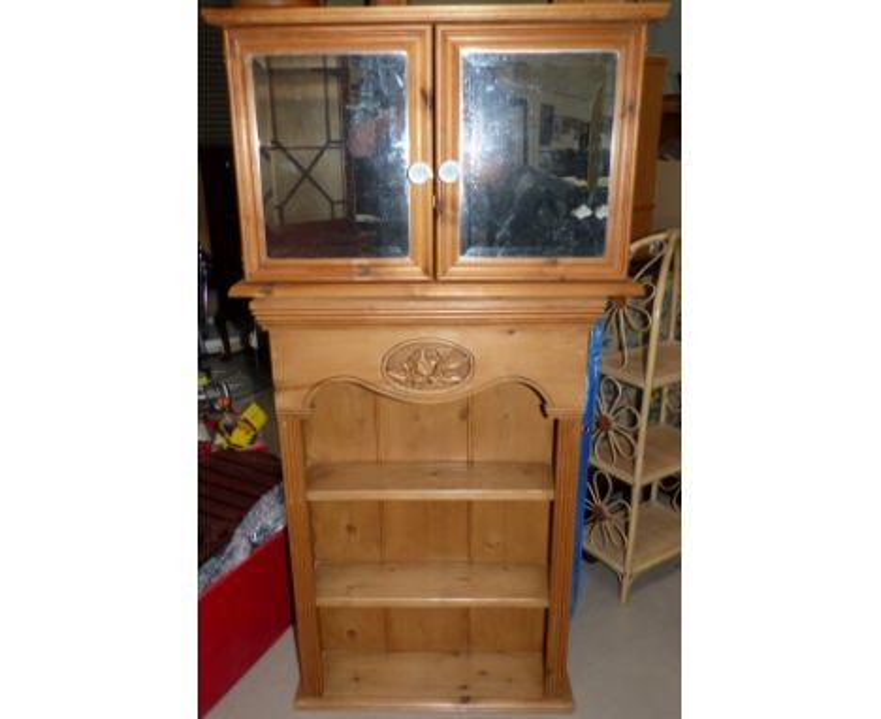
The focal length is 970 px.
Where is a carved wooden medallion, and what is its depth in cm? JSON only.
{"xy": [428, 366], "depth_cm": 187.7}
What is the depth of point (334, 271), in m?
1.788
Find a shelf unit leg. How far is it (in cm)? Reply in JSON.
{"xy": [302, 558], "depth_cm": 203.3}
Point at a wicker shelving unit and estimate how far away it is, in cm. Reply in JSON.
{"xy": [640, 422], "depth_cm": 232.3}
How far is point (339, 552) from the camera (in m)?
2.195
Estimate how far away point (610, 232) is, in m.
1.771
